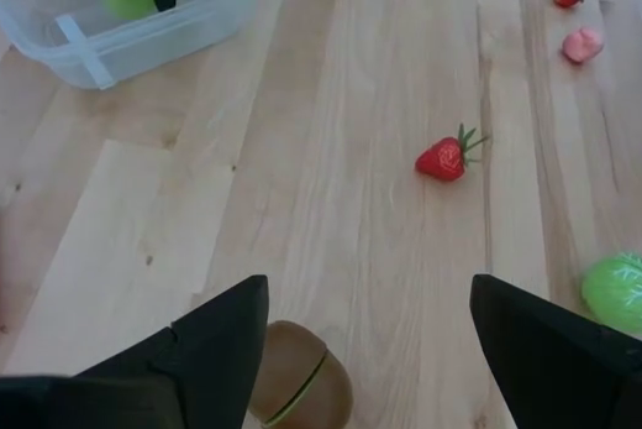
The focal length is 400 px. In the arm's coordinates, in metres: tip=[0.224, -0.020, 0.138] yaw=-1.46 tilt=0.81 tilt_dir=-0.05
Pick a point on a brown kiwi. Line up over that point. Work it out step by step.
Brown kiwi: at (299, 391)
Where the gripper would land: (324, 354)
Gap right in the picture ≈ -0.012 m
Gap up in the picture ≈ -0.018 m
Picture right, in the arm's axes = (cos(yaw), sin(yaw)) = (cos(-1.46), sin(-1.46)) = (0.111, -0.994)
Picture up, in the arm's axes = (-sin(yaw), cos(yaw)) = (0.994, 0.111)
Move = gap right × picture right + gap up × picture up = -0.012 × (0.111, -0.994) + (-0.018) × (0.994, 0.111) = (-0.019, 0.010) m
New position = tip + move = (0.224, -0.020) + (-0.019, 0.010) = (0.205, -0.010) m
Length of the move = √((-0.019)² + 0.010²) = 0.021 m
Already lined up (within 0.02 m)? 0.021 ≥ 0.02, so no
